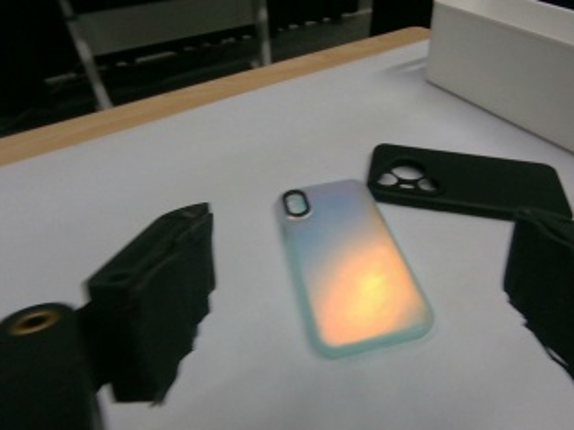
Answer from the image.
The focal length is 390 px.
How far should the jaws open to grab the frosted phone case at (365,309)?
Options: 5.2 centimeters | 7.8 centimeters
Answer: 7.8 centimeters
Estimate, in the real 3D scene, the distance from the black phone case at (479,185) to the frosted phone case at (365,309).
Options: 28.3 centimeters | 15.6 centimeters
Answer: 15.6 centimeters
